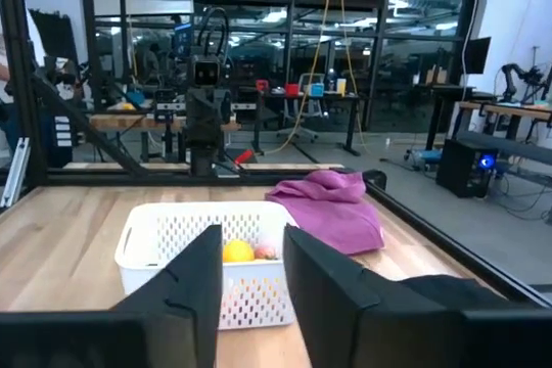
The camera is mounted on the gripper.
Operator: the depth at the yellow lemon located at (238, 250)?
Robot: I'd estimate 39.7 centimeters.
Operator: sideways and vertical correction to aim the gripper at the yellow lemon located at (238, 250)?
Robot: Go 0.0 centimeters left and 16.0 centimeters down.
